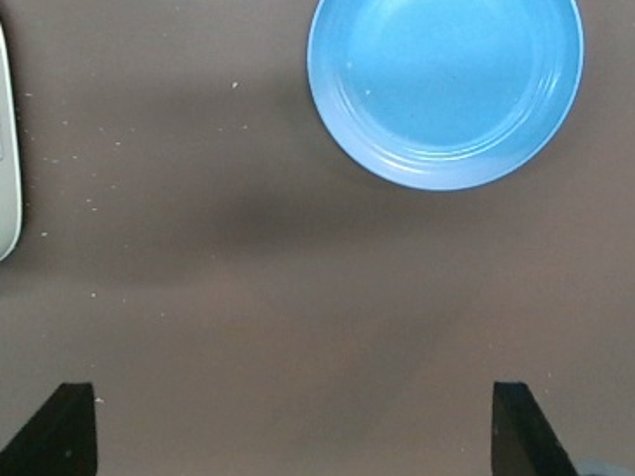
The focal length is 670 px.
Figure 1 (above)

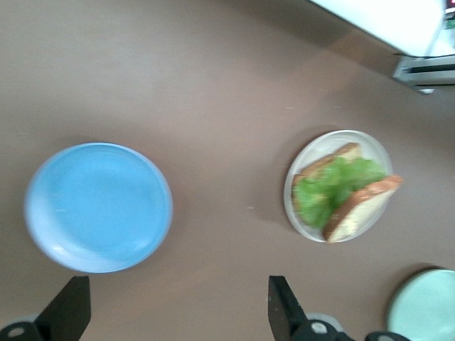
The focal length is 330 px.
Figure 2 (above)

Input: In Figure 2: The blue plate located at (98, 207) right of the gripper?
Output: No
